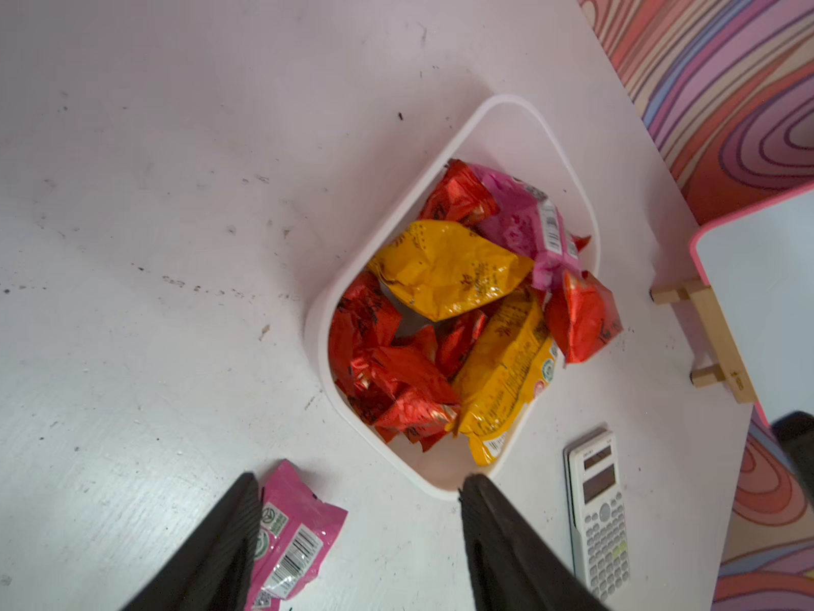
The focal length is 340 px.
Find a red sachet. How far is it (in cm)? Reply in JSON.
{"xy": [580, 310], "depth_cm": 20.8}
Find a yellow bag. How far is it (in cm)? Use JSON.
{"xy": [509, 367], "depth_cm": 21.5}
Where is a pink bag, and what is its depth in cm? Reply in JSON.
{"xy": [302, 523], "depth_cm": 20.1}
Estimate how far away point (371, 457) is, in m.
0.258
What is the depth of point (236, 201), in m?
0.215
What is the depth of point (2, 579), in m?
0.167
